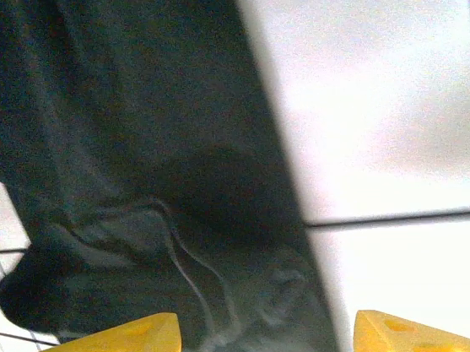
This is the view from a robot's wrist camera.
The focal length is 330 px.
Input: Should the hand be moved left or right to match up with the black fabric at 136,156? Use a full sentence.
Output: The black fabric at 136,156 lies to the gripper's left.
Input: Tool tip moves 0.06 m along its heading. Still short of the black fabric at 136,156 afterwards? (yes/no)
Output: yes
Input: What vertical correction in the tool frame aligns the tool tip with the black fabric at 136,156? (in meters) Use a full sentence.
Output: In the wrist view, the vertical jog that puts the tool tip in line with the black fabric at 136,156 is 0.016 m up.
